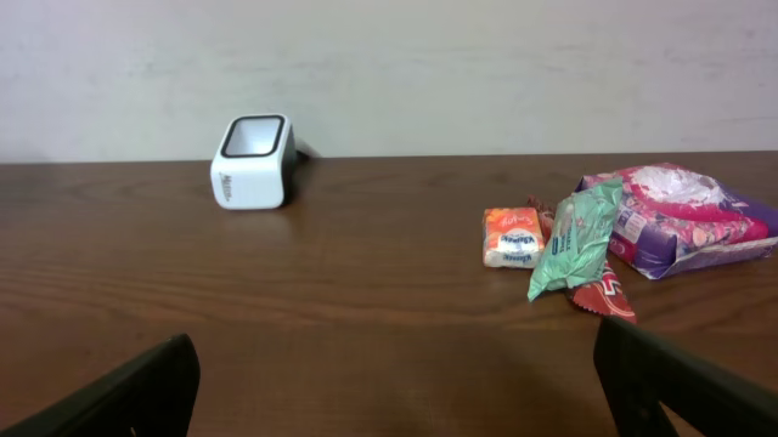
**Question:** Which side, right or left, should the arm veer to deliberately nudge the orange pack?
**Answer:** Right

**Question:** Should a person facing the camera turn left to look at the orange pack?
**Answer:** Yes

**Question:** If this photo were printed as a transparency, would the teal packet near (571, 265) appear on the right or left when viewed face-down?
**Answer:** Left

